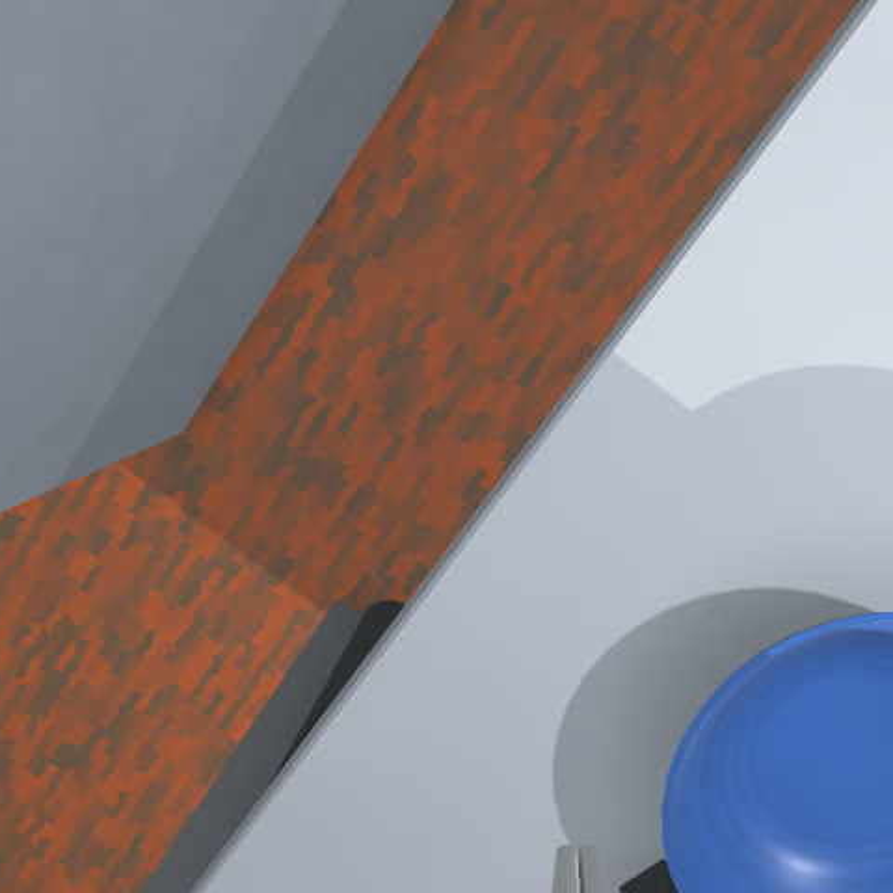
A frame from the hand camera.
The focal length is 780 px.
- What offset, measured in the gripper's frame, separates the fingertips from the spot at [756, 268] (m)? Answer in a sentence.
- I'd say 0.070 m right, 0.091 m up and 0.166 m forward.
- Fingertips: closer than 0.15 m to the spot at [864, 873]?
- nope
- does the tool need to go right to center on the bowl at [890, 767]
- yep
- How far is the spot at [361, 799] from the end of the gripper fingers (m)? Tell me briefly.
- Close to 0.216 m.
- Work out how far the bowl at [890, 767] is from the camera's viewpoint. (in m) Tell me briefly.
- 0.303 m from the camera.
